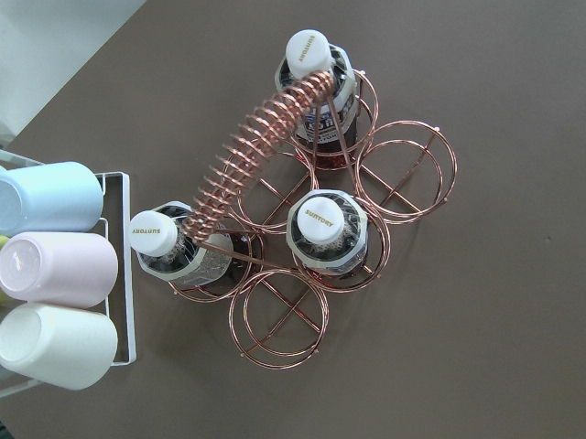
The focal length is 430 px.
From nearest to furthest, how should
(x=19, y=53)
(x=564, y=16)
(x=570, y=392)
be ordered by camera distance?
(x=570, y=392)
(x=564, y=16)
(x=19, y=53)

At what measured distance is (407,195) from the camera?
1.585 ft

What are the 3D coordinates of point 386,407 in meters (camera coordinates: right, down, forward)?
(0.101, 0.201, 0.460)

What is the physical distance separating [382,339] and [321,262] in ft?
0.681

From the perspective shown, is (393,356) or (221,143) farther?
(221,143)

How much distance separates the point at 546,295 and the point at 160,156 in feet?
1.537

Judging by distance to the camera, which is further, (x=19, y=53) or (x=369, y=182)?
(x=19, y=53)

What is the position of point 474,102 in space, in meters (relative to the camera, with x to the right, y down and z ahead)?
(0.207, -0.136, 0.485)

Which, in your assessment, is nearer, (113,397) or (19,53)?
(113,397)

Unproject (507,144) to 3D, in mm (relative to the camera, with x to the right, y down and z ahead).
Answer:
(239, -87, 475)

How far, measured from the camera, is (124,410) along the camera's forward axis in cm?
49.9

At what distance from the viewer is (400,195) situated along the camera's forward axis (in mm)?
481

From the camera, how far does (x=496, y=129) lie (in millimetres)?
478

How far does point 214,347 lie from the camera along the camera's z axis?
0.493 metres

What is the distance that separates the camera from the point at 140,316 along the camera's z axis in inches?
20.07

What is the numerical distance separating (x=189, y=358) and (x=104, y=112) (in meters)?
0.327

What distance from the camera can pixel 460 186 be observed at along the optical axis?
477 millimetres

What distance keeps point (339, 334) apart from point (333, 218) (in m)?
0.243

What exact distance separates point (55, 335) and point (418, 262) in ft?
1.190

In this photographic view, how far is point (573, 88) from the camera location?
47.2cm

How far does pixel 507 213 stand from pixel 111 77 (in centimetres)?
51.1

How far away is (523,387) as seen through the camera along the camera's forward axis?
44.3cm

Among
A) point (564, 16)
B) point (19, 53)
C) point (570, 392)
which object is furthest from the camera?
point (19, 53)
